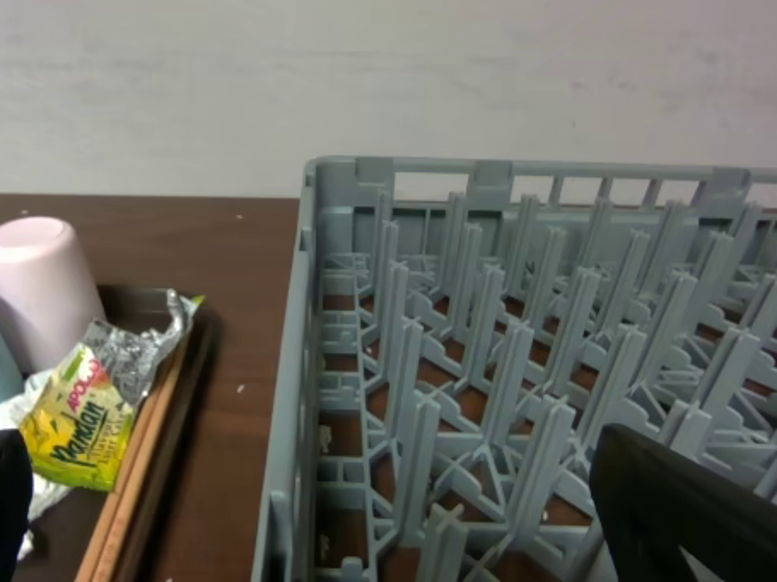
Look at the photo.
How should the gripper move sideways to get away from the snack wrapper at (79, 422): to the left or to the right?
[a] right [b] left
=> [a]
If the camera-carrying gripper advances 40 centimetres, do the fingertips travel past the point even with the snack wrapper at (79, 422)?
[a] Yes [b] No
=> [a]
